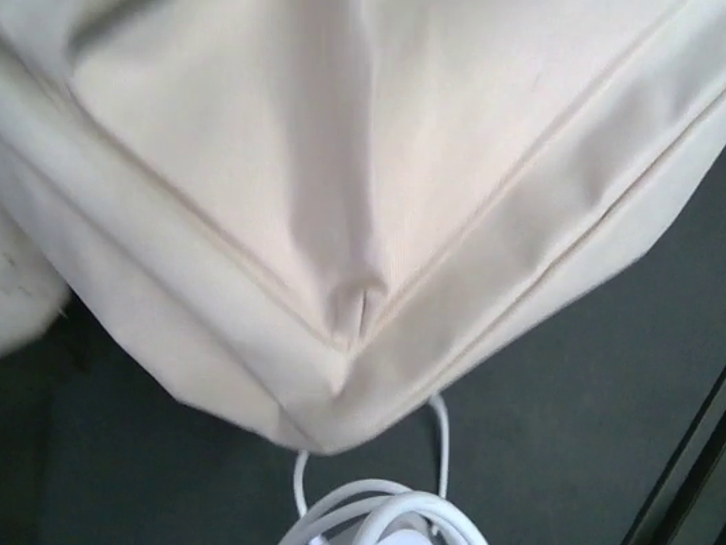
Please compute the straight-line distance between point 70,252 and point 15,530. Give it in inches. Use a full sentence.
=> Measured in 3D, the distance from point 70,252 to point 15,530 is 6.1 inches.
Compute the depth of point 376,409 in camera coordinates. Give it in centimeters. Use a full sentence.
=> Point 376,409 sits 22.8 centimeters from the camera.
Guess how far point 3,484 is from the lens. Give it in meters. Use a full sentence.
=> The camera sees point 3,484 at a depth of 0.288 meters.
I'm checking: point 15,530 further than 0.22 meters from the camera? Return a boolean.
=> true
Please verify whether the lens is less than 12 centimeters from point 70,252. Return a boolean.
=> false
